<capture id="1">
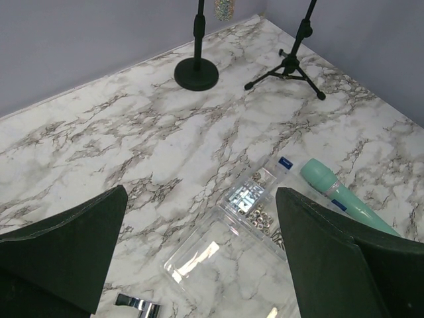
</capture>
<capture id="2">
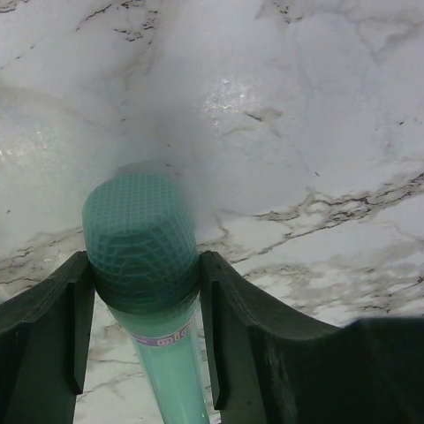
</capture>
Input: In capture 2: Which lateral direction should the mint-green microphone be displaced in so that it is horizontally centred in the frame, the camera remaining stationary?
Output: right
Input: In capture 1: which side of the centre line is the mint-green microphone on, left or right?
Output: right
